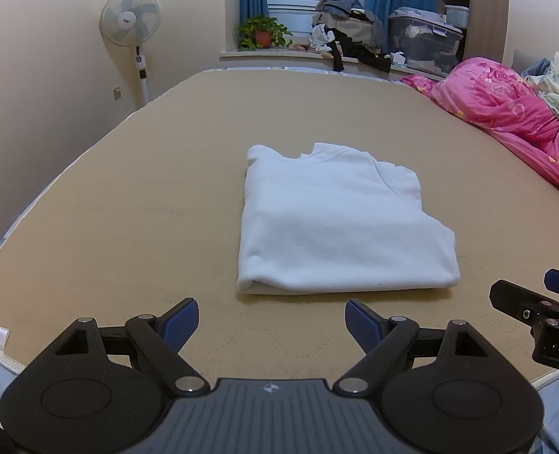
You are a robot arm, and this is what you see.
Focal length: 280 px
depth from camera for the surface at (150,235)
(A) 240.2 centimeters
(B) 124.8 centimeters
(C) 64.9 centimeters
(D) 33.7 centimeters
D
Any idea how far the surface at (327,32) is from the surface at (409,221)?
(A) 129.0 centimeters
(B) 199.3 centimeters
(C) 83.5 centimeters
B
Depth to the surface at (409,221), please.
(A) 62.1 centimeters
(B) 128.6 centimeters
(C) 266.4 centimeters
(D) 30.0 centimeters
D
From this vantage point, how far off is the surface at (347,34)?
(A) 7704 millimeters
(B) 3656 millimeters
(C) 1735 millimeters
C
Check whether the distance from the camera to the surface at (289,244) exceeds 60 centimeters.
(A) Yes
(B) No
B
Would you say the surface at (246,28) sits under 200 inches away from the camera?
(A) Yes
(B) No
A
